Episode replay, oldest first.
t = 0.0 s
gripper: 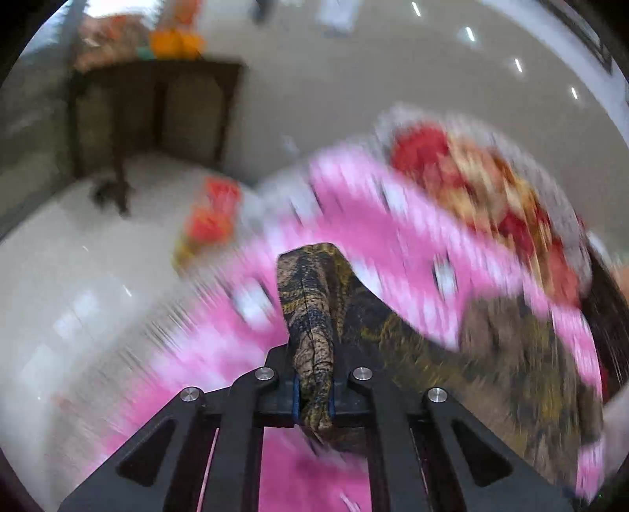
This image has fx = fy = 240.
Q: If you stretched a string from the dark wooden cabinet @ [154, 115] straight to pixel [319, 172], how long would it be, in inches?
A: About 66.2 in.
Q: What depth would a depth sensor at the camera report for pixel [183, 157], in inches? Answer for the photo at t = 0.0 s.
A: About 55.3 in.
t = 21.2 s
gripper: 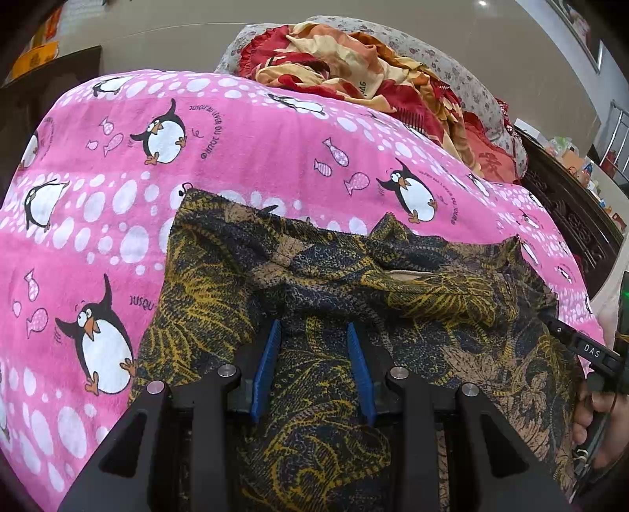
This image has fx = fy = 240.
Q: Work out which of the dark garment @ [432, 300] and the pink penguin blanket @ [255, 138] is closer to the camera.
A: The dark garment.
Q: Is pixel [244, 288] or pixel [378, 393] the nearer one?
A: Pixel [378, 393].
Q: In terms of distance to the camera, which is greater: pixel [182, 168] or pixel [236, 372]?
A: Pixel [182, 168].
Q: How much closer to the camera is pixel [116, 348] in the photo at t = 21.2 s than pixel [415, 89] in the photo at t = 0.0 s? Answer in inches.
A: 30.1 in.
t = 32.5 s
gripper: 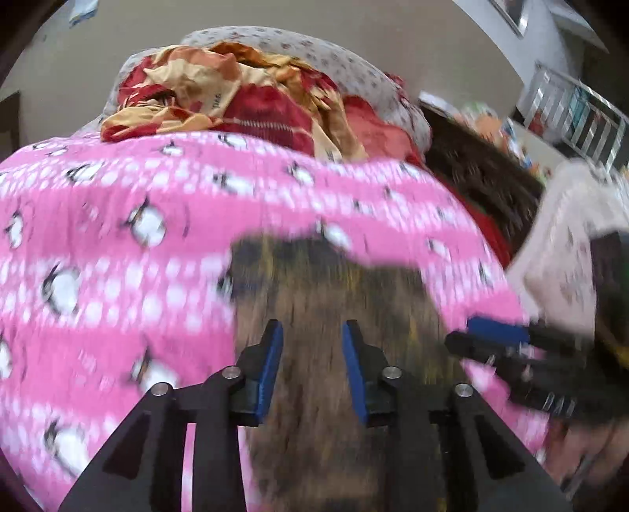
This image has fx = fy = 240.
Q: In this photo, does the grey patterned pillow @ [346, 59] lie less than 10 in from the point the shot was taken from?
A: No.
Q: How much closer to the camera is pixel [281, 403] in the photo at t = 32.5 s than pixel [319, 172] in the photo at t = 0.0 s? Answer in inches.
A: 5.3 in.
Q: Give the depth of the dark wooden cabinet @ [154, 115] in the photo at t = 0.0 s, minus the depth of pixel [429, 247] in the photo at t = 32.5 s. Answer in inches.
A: 32.4 in.
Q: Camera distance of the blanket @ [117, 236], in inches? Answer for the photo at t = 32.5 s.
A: About 6.5 in.
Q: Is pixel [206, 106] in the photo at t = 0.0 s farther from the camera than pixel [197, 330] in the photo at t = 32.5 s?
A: Yes.
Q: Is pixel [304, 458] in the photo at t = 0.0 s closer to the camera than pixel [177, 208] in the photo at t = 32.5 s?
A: Yes.
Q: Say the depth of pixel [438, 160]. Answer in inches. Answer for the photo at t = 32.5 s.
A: About 41.7 in.
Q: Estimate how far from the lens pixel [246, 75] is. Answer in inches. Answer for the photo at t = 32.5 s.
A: About 19.2 in.
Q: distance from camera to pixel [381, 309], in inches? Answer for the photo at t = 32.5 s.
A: About 8.4 in.
